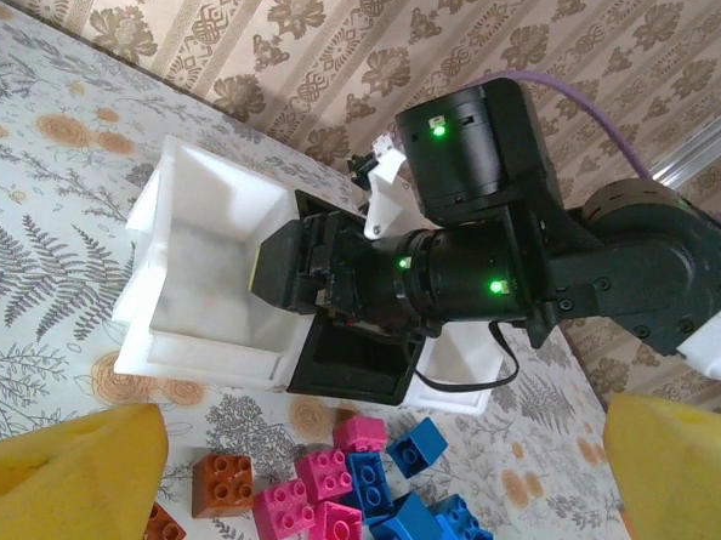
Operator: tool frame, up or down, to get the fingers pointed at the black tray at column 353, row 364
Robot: down
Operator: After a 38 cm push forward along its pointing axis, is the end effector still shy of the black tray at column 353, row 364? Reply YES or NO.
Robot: NO
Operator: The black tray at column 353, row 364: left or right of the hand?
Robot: left
